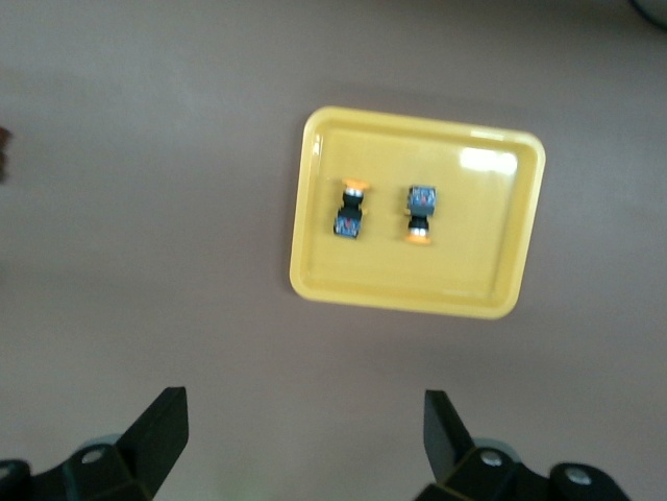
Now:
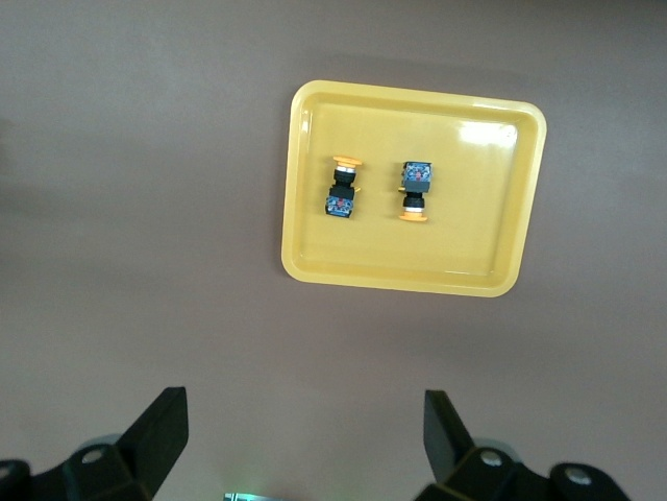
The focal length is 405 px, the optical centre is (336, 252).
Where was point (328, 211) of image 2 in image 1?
[336, 231]
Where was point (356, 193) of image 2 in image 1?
[364, 215]
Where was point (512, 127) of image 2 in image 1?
[512, 156]
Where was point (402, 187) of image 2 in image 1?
[408, 210]
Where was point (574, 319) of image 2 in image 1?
[572, 342]
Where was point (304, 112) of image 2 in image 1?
[316, 136]
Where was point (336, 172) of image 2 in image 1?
[344, 195]
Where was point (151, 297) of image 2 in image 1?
[160, 311]
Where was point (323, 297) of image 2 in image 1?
[328, 315]
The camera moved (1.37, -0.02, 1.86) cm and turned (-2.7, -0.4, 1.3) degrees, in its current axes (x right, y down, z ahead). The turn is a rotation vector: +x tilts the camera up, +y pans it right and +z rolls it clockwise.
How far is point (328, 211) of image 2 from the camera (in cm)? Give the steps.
Match in image 1: (336, 231)
Lens distortion: small
Without the rotation = (336, 231) rotated by (2.7, 0.4, -1.3) degrees = (338, 212)
Shift in x = 338 - 328 = 10 px
Pixels from centre = 338 - 336 = 2 px
Depth = (focal length × move right - pixels from centre × move ahead) / shift = (405 × 1.37 - 2 × 1.86) / 10 = (554.85 - 3.72) / 10 = 551.13 / 10 = 55.1 cm
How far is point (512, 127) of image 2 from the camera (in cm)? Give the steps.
Match in image 1: (512, 156)
Lens distortion: small
Without the rotation = (512, 156) rotated by (2.7, 0.4, -1.3) degrees = (515, 131)
Shift in y = 131 - 127 = 4 px, too small to triangulate
Estimated depth ≈ 54.7 cm
